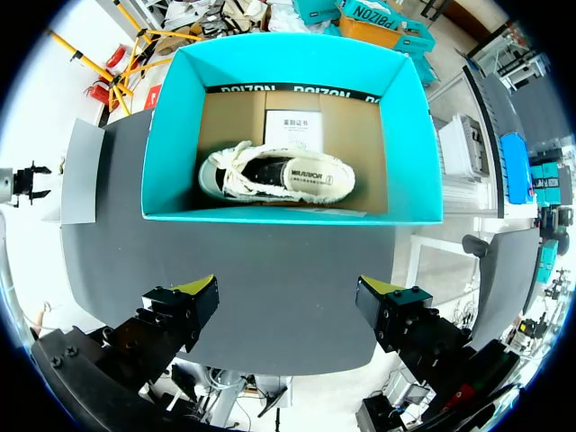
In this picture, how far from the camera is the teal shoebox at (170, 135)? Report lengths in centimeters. 23.7 centimeters
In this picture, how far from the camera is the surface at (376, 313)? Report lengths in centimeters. 8.5 centimeters
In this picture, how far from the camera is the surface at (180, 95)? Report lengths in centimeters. 23.8 centimeters
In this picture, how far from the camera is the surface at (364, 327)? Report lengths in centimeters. 35.5 centimeters
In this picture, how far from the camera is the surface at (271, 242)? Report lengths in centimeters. 34.8 centimeters
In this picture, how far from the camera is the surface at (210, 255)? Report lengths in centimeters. 34.7 centimeters
